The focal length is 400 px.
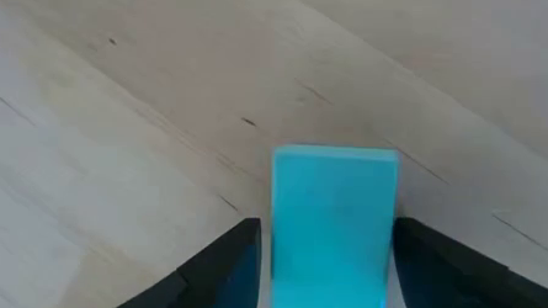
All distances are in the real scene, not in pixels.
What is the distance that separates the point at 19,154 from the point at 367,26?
10.8cm

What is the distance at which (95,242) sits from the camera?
0.122 metres

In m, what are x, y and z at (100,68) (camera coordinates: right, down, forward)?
(-0.047, -0.023, 0.111)

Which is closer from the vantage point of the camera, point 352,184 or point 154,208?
point 352,184

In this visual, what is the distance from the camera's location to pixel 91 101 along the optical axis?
0.374 feet

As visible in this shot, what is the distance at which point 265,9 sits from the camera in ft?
0.320

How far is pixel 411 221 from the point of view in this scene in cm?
9.8

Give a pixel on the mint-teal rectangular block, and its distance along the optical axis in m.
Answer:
[329,251], 0.095 m

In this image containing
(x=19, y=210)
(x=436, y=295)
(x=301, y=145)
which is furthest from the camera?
(x=19, y=210)

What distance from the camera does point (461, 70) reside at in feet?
0.292

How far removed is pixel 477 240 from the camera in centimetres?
9.4

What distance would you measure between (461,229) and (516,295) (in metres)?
0.035

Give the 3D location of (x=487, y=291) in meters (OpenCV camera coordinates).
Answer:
(0.035, 0.023, 0.063)

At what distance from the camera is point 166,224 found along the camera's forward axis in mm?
115

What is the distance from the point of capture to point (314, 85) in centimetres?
9.8

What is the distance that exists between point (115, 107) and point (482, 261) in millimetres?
98

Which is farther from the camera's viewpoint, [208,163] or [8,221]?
[8,221]

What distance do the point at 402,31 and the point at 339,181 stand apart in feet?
0.122
